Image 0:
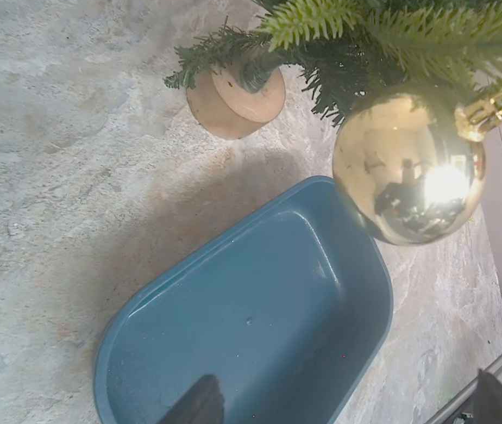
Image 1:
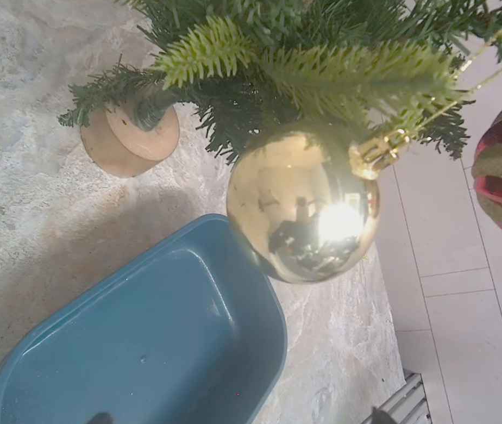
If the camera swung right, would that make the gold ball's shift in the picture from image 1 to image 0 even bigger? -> No
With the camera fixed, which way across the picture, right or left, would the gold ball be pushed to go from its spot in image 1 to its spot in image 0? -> Right
